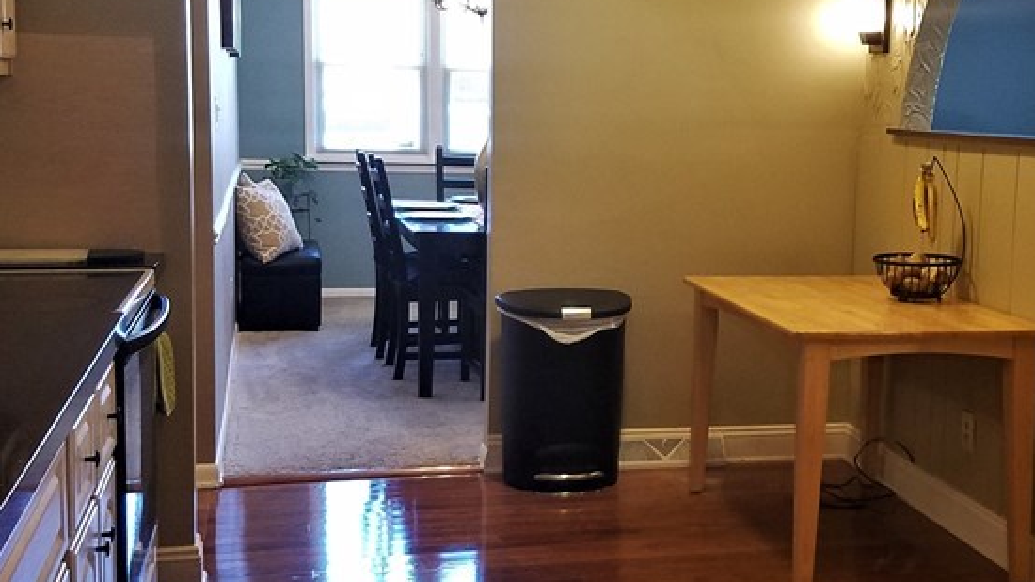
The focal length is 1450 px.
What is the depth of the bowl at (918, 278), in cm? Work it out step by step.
Edge pixels: (873, 263), (963, 267)
Real size ≈ 28.3 cm
Size in pixels = √((963 − 873)² + (267 − 263)²) = 90 px
Depth = focal length × real size / size in pixels = 1450 × 28.3 / 90 = 455.9 cm
